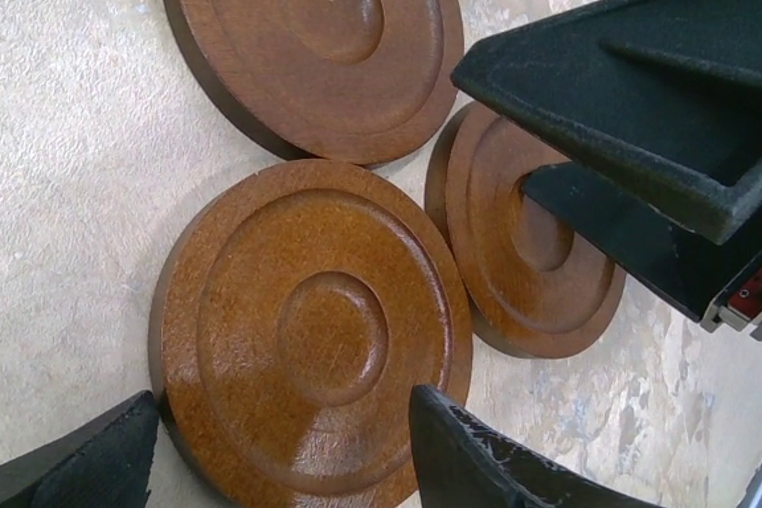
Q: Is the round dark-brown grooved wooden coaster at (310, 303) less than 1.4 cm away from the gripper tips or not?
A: No
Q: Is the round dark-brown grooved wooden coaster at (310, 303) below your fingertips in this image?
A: No
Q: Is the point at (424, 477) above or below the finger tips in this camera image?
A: Below
